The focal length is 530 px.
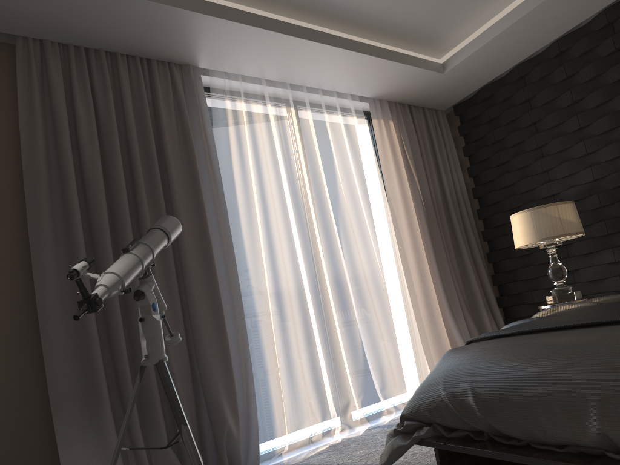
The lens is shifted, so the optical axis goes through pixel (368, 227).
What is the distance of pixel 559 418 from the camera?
5.07ft

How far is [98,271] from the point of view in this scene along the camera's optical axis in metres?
2.71

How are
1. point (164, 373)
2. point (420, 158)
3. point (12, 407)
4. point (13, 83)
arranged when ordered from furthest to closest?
point (420, 158) > point (13, 83) > point (12, 407) > point (164, 373)

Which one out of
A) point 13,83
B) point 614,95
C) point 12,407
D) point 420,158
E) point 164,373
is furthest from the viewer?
point 420,158

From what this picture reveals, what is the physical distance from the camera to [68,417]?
2443mm

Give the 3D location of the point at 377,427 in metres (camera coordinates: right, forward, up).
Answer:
(0.06, 3.64, -1.37)

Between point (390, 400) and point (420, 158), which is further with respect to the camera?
point (420, 158)

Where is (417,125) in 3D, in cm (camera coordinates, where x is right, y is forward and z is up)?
(43, 472, 90)

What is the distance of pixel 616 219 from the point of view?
3.70 metres

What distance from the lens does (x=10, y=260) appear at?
257cm

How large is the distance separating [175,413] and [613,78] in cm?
338

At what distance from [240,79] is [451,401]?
2626 millimetres

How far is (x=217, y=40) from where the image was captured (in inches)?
124

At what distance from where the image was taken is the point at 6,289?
8.31 feet

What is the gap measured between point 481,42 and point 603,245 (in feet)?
5.59

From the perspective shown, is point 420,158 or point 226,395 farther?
point 420,158

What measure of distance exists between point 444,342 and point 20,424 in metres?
2.79

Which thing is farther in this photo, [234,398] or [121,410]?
[234,398]

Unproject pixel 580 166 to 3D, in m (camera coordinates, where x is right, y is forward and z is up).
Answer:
(1.56, 3.91, 0.45)

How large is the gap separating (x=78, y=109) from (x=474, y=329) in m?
3.20

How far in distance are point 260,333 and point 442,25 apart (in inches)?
97.8

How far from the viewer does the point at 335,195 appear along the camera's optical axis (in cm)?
396

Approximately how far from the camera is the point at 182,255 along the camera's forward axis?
2943 mm
